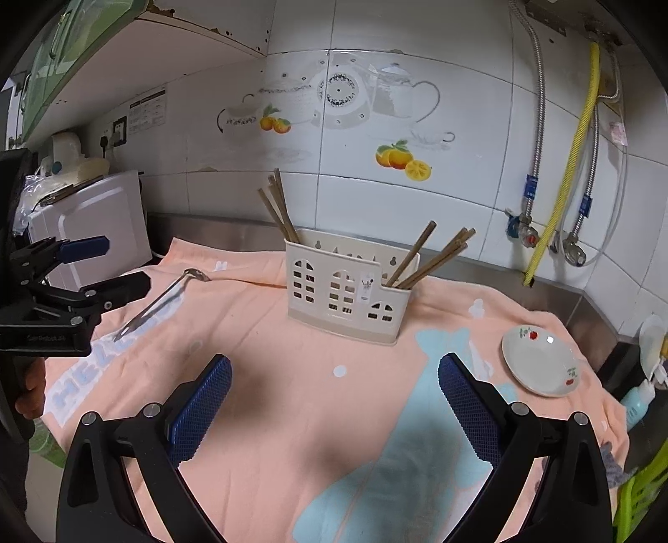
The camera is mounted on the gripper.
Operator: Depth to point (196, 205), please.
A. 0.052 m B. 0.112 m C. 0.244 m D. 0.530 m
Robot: D
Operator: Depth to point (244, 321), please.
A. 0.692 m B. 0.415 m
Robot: B
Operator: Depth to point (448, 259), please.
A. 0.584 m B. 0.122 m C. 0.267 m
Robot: C
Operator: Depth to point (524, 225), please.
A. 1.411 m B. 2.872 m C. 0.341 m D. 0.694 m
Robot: C
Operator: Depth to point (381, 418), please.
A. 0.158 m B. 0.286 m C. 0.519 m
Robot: B
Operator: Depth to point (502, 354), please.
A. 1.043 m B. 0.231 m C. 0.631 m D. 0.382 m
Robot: D
